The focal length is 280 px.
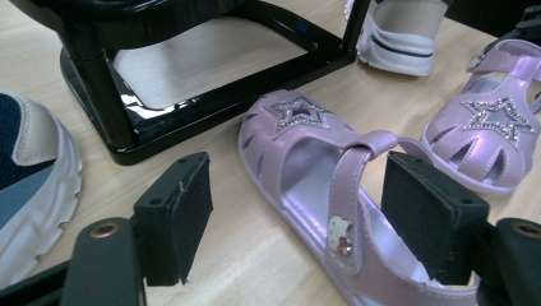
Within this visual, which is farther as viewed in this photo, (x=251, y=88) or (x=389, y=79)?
(x=389, y=79)

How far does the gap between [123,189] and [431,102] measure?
0.285 metres

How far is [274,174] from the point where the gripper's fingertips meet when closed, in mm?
56

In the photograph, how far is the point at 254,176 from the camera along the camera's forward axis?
0.184 meters

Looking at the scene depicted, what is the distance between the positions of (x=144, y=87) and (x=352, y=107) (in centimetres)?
19.0

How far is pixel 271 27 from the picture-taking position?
34.1 centimetres

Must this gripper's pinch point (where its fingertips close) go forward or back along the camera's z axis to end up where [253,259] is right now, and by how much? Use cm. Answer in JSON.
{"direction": "forward", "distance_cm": 4.5}

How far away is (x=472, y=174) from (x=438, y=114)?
0.060 meters

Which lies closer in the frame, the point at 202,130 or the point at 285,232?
the point at 285,232

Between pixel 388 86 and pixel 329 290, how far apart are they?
219 millimetres

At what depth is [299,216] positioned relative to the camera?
6.58 inches

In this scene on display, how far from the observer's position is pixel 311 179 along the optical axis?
7.33 inches

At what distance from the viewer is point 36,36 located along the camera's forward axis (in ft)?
0.918

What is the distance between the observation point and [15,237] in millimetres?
131

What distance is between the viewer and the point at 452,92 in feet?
0.962

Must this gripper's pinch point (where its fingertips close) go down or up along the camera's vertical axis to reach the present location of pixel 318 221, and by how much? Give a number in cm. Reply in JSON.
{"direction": "down", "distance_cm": 3.3}

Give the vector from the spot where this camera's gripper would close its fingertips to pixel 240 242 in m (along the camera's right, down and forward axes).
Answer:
(-0.028, 0.046, 0.051)

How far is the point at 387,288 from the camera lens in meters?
0.116

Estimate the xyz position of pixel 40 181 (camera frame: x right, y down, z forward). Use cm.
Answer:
(-12.2, 1.5, 14.6)

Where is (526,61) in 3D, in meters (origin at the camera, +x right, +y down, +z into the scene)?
(0.201, -0.072, 0.217)

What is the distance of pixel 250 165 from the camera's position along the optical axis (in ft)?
0.609

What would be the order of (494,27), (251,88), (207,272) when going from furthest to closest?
1. (494,27)
2. (251,88)
3. (207,272)

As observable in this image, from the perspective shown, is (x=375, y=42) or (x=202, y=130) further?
(x=375, y=42)

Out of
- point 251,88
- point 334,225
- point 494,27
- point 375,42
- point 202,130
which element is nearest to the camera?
point 334,225

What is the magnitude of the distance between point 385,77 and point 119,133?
26.2cm

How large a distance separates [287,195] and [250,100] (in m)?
0.097

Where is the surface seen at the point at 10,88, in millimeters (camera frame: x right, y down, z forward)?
(-217, -54, 229)
